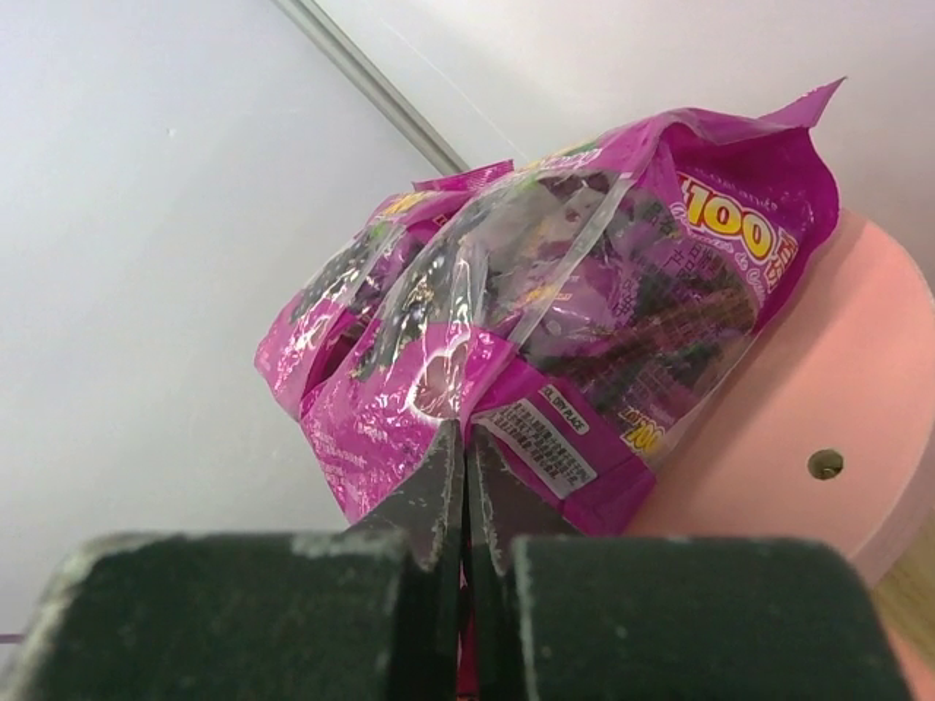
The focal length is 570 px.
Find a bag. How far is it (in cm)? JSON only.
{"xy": [605, 281], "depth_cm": 15.5}
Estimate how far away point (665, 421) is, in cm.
16.3
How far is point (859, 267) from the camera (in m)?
0.165
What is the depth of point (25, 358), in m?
0.702
